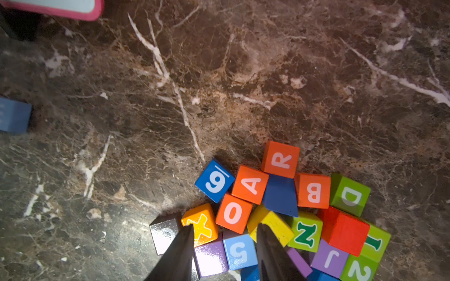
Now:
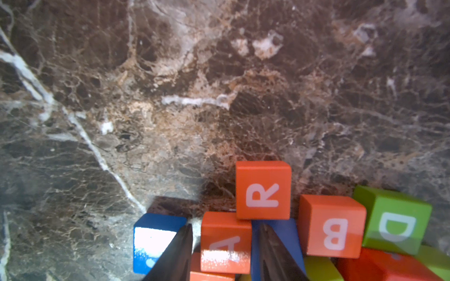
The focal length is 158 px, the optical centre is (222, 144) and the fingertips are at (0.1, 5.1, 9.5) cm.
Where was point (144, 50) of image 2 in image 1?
[230, 65]
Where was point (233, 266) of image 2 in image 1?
[254, 199]
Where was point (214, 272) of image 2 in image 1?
[239, 198]
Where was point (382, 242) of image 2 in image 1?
[342, 204]
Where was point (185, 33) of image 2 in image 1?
[256, 63]
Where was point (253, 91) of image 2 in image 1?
[285, 104]
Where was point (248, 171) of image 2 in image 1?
[276, 144]
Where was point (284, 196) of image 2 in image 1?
[293, 163]
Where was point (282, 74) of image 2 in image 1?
[303, 99]
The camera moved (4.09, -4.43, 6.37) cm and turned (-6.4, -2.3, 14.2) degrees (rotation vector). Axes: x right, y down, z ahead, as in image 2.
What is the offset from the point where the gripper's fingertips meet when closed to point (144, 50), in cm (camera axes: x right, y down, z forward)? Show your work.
In image 1: (230, 65)
Lens distortion: small
Without the rotation = (230, 65) rotated by (6.4, 2.3, -14.2) degrees = (214, 41)
Disparity in x = 214 − 144 = 70 px
Pixels from centre = 214 − 222 = -8 px
Depth = (focal length × move right − pixels from centre × move ahead) / disparity = (158 × 4.09 − (-8) × 6.37) / 70 = (646.22 − (-50.96)) / 70 = 697.18 / 70 = 10.0 cm
Right of the camera ≈ -5.0 cm
Down from the camera ≈ -5.5 cm
Offset = (right, down, depth) − fingertips = (-5.0, -5.5, 10.0) − (0.1, 5.1, 9.5) = (-5.1, -10.6, 0.5) cm
Between the fingers? no
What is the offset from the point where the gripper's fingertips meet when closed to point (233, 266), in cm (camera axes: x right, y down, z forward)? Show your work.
In image 1: (254, 199)
Lens distortion: small
Without the rotation = (254, 199) rotated by (6.4, 2.3, -14.2) degrees = (270, 171)
Disparity in y = 171 − 266 = -95 px
Pixels from centre = 171 − 144 = 27 px
Depth = (focal length × move down − pixels from centre × move ahead) / disparity = (158 × (-4.43) − 27 × 6.37) / (-95) = (-699.94 − 171.99) / (-95) = -871.93 / (-95) = 9.2 cm
Right of the camera ≈ 0.7 cm
Down from the camera ≈ 6.6 cm
Offset = (right, down, depth) − fingertips = (0.7, 6.6, 9.2) − (0.1, 5.1, 9.5) = (0.6, 1.5, -0.3) cm
Between the fingers? maybe
